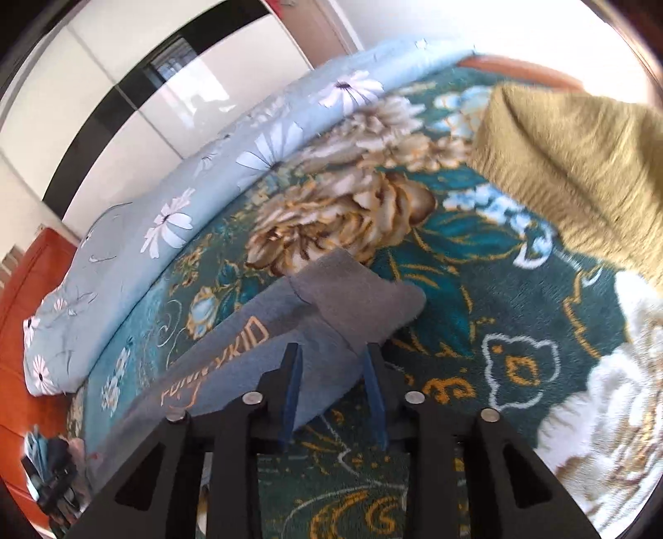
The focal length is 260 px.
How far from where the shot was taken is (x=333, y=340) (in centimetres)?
16.4

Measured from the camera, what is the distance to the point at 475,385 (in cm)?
11.9

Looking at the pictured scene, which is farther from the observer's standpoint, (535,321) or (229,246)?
(229,246)

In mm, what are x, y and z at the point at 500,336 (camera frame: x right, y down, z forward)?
(104, 33, 126)

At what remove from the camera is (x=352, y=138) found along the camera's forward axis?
34.8 cm

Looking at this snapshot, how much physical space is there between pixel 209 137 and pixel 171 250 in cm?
133.0

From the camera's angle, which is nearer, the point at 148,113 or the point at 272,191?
the point at 272,191

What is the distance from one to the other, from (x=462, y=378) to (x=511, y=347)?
37mm

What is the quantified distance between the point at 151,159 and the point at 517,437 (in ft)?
6.220

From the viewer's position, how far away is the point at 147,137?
3.616 ft

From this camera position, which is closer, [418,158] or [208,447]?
[208,447]

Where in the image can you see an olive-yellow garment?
(580,165)

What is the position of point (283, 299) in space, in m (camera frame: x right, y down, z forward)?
(-0.037, 0.014, 0.200)

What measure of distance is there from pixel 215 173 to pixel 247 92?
51.54 inches

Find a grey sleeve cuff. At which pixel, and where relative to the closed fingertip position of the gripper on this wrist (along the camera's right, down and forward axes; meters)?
(356, 299), offset (0.018, -0.025, 0.046)

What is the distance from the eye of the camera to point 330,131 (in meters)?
0.408

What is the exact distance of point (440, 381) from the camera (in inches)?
5.15

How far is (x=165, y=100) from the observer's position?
1.004m

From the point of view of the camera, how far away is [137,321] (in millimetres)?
424
